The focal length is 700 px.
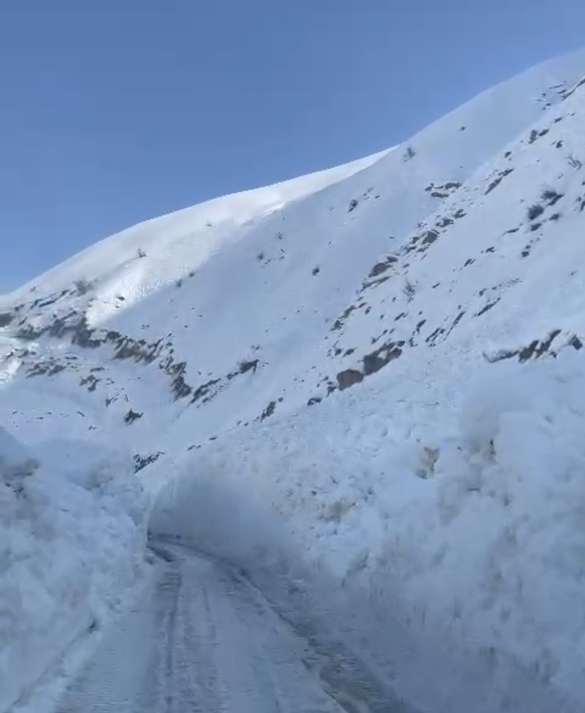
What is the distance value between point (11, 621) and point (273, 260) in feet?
154

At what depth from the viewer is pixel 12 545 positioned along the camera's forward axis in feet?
20.6

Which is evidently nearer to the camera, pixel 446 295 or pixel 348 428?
pixel 348 428

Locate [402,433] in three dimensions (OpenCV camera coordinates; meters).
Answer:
(1.70, 1.19, 10.84)

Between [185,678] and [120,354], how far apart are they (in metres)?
51.7

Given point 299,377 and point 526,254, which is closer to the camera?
point 526,254

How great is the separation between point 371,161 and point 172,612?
62.2m

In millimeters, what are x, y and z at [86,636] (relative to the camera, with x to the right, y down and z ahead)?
(-1949, 2647, 6633)

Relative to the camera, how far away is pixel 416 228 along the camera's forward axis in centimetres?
3909

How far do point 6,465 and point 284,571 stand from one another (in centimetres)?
427

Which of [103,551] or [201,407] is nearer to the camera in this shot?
[103,551]

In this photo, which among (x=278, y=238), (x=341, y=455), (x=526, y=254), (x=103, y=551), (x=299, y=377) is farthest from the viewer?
(x=278, y=238)

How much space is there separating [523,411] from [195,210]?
70.5 metres

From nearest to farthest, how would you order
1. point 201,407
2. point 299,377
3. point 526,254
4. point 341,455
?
point 341,455 < point 526,254 < point 299,377 < point 201,407

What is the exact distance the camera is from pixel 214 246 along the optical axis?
60375 mm

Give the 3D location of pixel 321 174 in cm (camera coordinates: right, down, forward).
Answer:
(295, -1864, 7181)

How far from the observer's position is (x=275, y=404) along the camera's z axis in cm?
2981

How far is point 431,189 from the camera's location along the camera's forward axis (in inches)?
1770

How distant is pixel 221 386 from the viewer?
131 ft

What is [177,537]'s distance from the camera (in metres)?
15.7

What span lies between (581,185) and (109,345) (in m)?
42.5

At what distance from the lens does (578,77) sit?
52906mm

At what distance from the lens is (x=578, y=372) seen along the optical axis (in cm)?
718
